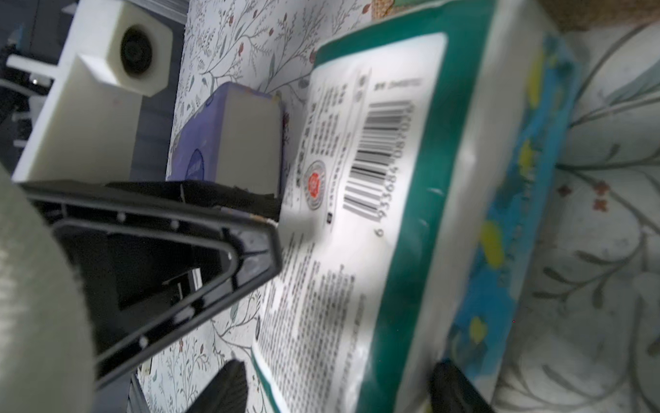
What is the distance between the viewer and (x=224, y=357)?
1.045ft

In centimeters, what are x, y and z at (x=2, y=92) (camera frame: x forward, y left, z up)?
(14.4, 14.0, 4.6)

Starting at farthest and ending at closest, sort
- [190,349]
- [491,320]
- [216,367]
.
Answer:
[190,349]
[216,367]
[491,320]

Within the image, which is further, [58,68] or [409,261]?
[58,68]

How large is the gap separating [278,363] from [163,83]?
128mm

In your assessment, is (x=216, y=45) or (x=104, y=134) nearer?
(x=104, y=134)

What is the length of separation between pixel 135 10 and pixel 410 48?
0.371 ft

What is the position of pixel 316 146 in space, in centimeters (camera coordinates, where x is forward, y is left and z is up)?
(12.5, 0.5, 2.2)

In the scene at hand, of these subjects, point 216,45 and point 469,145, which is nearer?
point 469,145

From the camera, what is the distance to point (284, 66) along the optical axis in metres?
0.286

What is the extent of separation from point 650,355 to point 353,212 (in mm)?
89

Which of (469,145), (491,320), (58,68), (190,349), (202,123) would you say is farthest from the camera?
(190,349)

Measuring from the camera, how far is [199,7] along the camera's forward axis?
22.75 inches

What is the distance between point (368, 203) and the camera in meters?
0.097

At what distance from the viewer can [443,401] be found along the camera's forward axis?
8.3cm

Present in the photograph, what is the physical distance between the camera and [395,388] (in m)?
0.087

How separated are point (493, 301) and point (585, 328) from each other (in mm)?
31

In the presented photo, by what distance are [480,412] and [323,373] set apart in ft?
0.162

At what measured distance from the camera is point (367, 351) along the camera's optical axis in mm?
91

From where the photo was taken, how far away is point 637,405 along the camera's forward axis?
0.088 meters

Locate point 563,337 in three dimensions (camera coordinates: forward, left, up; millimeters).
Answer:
(104, -75, -39)

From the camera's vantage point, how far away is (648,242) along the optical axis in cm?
8.9

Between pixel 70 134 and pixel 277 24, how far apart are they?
0.230m
